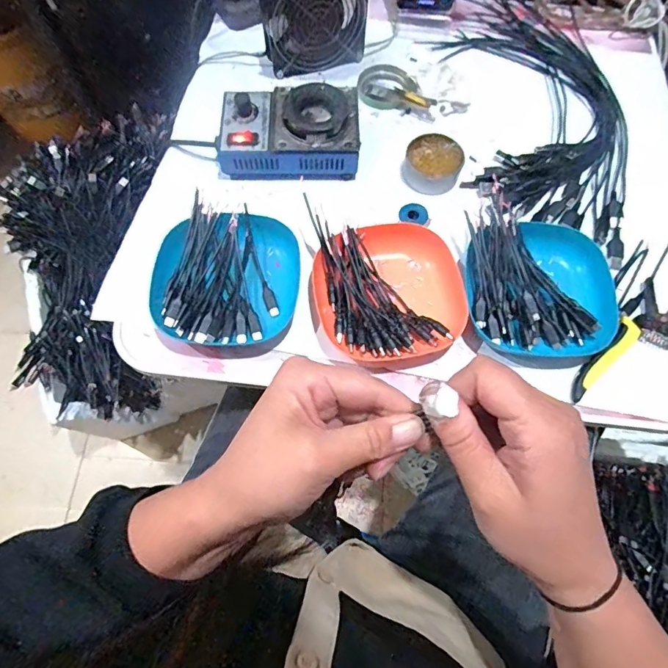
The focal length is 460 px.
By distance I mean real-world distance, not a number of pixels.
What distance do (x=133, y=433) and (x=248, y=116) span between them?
2.095 ft

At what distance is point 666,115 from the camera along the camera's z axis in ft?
1.820

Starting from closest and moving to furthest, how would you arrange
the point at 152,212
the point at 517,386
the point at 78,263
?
the point at 517,386, the point at 152,212, the point at 78,263

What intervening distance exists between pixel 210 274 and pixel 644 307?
426 mm

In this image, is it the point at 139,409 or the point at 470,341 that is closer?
the point at 470,341

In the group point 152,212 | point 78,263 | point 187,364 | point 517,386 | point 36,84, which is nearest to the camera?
point 517,386

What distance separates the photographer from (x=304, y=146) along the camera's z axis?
0.479 metres

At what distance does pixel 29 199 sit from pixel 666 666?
0.935 m

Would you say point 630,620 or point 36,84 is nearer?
point 630,620

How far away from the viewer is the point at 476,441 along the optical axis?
0.220 m

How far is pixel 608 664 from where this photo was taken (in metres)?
0.227

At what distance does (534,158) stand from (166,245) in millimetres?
412

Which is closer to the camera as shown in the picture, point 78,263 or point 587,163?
point 587,163

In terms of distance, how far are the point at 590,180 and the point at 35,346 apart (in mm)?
796

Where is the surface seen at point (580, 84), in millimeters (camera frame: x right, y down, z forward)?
(302, -306, 559)

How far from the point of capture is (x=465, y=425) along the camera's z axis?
222 millimetres

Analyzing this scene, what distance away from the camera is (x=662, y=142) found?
536mm

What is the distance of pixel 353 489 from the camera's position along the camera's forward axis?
86.6 centimetres

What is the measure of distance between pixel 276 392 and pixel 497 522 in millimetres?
124

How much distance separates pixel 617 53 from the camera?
0.585 m

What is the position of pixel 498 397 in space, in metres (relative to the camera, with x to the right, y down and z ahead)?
(0.079, 0.030, 0.218)

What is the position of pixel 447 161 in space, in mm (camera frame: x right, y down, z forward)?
(124, -188, 497)

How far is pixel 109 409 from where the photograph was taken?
0.759m
